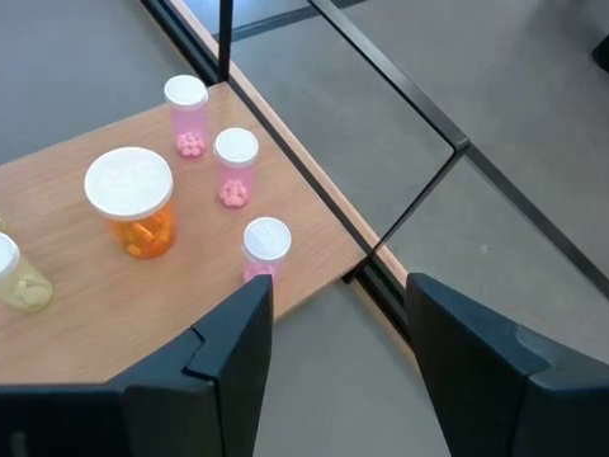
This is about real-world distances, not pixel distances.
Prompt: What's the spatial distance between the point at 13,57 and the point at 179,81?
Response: about 23.6 cm

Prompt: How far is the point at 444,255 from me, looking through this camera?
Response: about 140.6 cm

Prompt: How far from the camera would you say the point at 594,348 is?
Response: about 133.2 cm

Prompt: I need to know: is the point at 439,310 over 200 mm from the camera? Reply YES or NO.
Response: NO

